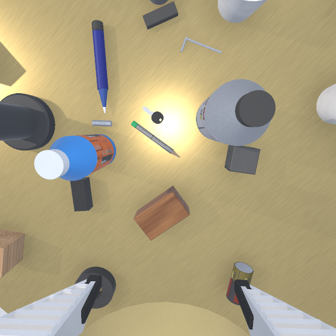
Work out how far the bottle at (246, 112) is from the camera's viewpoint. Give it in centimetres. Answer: 19.1 centimetres, roughly.
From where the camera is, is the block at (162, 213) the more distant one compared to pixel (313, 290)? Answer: No.
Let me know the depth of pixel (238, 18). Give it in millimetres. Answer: Approximately 329 millimetres.
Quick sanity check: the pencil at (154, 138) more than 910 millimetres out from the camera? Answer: No.
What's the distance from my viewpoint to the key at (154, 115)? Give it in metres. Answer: The depth is 0.371 metres.
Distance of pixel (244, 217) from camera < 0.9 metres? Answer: Yes.
